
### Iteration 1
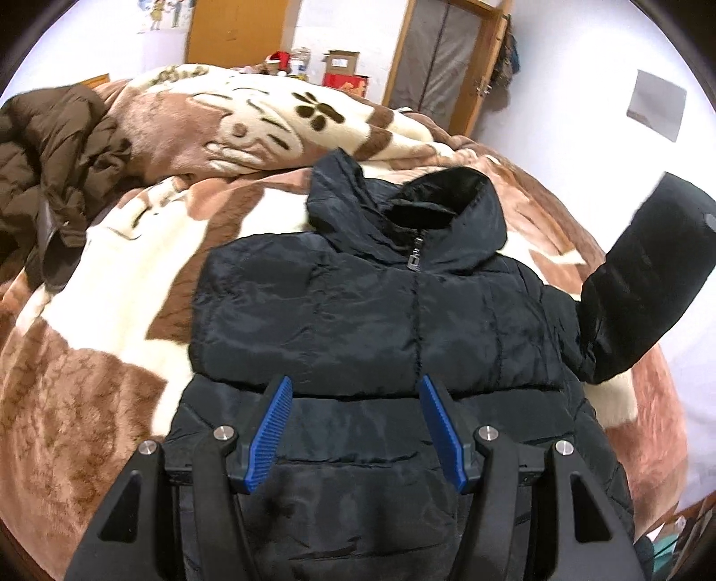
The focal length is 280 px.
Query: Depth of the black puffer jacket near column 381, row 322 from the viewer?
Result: 251 millimetres
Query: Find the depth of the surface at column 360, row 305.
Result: 259 millimetres

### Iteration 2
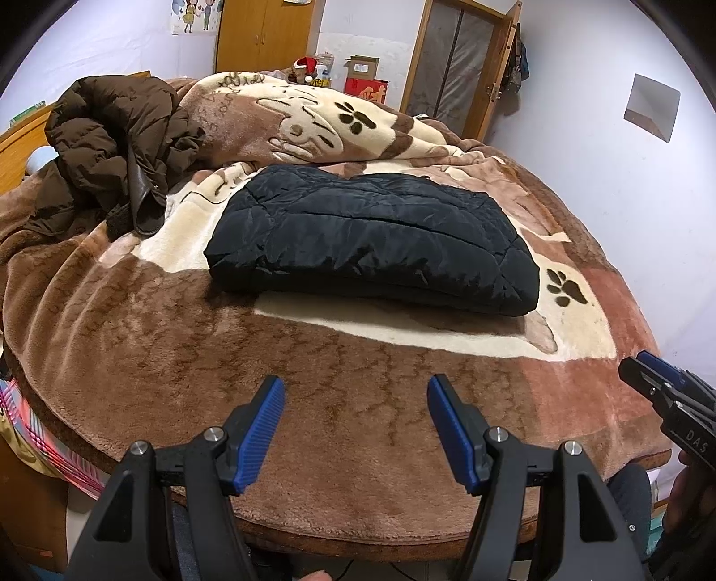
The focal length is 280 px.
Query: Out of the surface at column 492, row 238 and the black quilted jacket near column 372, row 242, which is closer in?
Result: the black quilted jacket near column 372, row 242
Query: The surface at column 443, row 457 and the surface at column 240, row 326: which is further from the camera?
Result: the surface at column 240, row 326
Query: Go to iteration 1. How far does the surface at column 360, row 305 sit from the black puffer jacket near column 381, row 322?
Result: 26 millimetres
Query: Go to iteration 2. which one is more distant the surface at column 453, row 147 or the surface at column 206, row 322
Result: the surface at column 453, row 147
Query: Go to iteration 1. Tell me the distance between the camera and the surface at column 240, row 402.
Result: 198 millimetres
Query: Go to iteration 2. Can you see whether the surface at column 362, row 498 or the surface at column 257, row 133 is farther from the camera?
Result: the surface at column 257, row 133
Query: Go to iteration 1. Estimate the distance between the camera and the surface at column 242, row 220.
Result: 398 millimetres
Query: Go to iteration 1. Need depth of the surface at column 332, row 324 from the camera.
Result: 242 millimetres
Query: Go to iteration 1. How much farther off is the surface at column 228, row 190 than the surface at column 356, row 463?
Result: 268 millimetres
